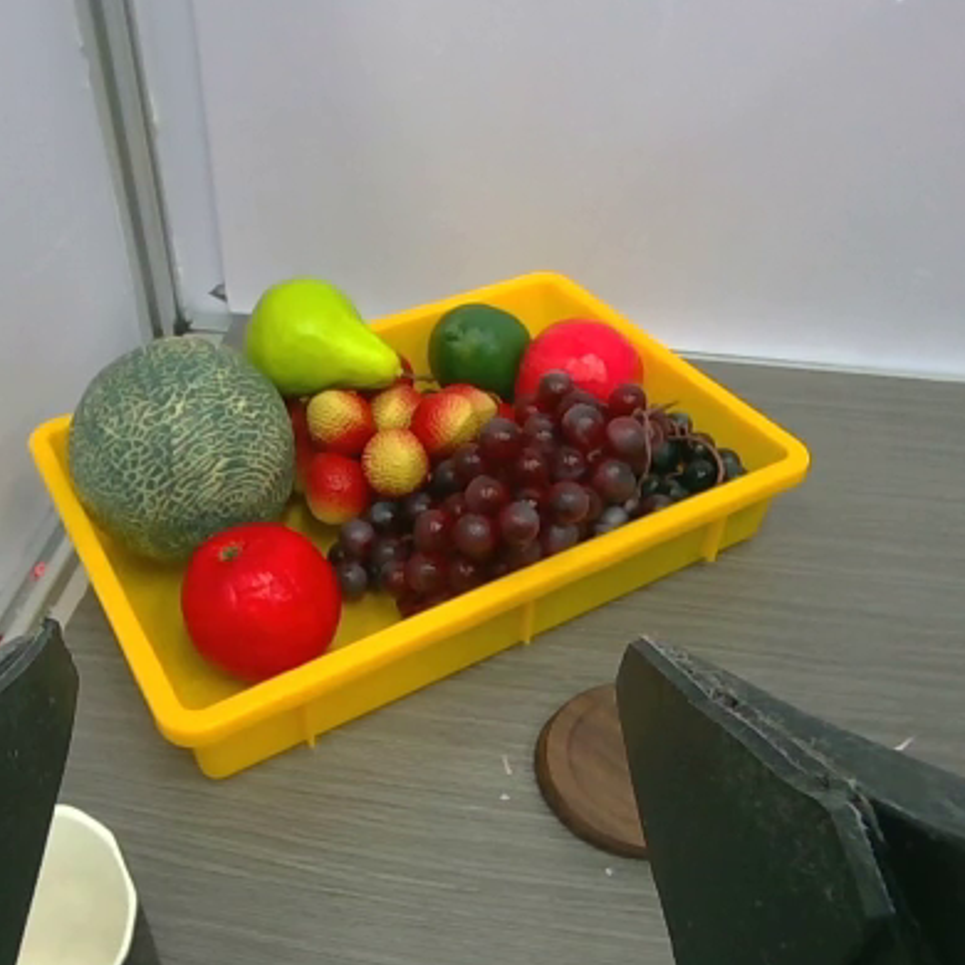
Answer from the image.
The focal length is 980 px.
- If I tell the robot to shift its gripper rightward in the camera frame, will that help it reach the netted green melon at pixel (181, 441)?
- no
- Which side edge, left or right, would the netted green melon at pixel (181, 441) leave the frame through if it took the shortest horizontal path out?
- left
